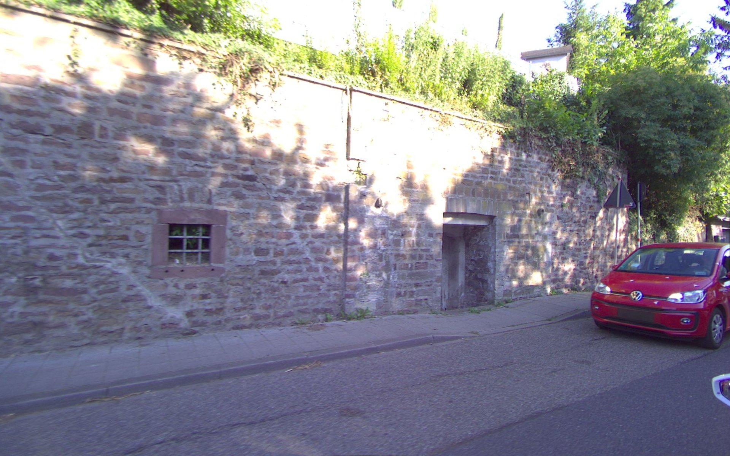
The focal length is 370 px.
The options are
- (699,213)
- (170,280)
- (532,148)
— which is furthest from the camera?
(699,213)

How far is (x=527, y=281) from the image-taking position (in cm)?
903

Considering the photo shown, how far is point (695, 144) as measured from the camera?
457 inches

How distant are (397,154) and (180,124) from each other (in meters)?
3.59

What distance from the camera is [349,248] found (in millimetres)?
6357

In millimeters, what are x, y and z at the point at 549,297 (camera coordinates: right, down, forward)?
(4233, 1499, 8697)

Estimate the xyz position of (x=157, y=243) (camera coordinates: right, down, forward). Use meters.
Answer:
(-2.79, 0.16, 4.98)

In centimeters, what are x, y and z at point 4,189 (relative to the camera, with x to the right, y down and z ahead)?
(-400, -44, 412)

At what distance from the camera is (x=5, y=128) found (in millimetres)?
4111

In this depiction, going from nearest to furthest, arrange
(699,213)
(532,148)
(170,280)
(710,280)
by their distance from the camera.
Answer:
(170,280) < (710,280) < (532,148) < (699,213)

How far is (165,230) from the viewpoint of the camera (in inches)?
212

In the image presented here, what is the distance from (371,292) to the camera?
22.0 feet

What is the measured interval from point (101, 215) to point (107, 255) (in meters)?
0.48

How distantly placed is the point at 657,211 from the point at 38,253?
16.3 metres

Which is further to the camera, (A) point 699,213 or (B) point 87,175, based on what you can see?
(A) point 699,213

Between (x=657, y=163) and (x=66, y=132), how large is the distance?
13.5 metres

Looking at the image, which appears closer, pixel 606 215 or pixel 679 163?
pixel 606 215

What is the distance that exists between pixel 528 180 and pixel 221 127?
698cm

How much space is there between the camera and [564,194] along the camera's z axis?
386 inches

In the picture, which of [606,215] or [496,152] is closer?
[496,152]

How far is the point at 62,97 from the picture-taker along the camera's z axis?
4.35 metres

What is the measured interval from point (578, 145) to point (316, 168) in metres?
7.52

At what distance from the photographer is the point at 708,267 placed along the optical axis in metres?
6.31
